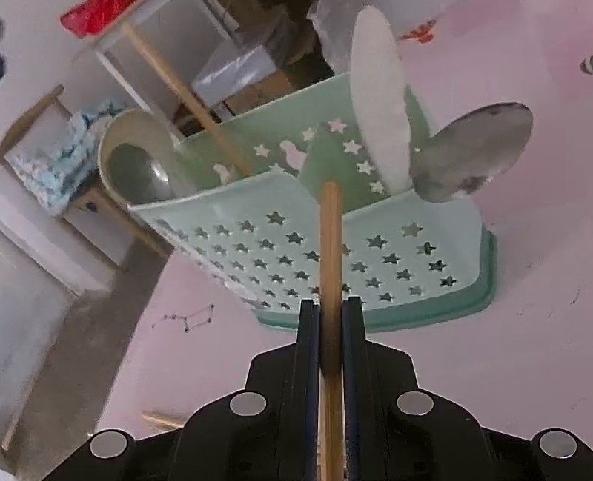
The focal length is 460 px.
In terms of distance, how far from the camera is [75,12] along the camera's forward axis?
1057 millimetres

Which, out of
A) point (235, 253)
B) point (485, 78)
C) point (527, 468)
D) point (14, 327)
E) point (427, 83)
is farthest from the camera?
point (14, 327)

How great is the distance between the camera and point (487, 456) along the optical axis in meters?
0.065

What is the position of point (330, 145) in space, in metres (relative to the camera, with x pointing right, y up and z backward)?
(0.018, 0.051, -0.242)

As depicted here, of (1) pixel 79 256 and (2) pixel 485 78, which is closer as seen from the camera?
(2) pixel 485 78

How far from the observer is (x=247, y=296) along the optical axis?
0.300 metres

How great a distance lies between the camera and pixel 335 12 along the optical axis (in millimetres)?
1220

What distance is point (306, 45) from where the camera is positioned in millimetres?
1244

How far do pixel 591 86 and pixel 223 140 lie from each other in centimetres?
29.0

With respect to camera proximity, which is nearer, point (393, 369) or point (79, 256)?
point (393, 369)

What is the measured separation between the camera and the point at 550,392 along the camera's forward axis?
0.193m

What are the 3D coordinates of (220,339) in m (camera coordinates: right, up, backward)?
(-0.063, -0.082, -0.366)

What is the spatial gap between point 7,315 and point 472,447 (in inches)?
76.92

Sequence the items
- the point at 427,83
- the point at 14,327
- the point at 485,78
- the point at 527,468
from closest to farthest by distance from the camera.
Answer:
the point at 527,468 → the point at 485,78 → the point at 427,83 → the point at 14,327

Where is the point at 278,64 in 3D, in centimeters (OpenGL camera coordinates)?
(-5.8, 50.7, -124.2)

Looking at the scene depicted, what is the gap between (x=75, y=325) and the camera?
5.501 feet

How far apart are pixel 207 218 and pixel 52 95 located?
1642 mm

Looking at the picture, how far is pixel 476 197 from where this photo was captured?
0.998 ft

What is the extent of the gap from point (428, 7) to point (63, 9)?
1.481 meters

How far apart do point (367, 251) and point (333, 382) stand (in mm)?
124

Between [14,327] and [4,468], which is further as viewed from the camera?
[14,327]

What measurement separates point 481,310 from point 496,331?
0.056ft

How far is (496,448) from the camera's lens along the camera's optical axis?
2.81 inches
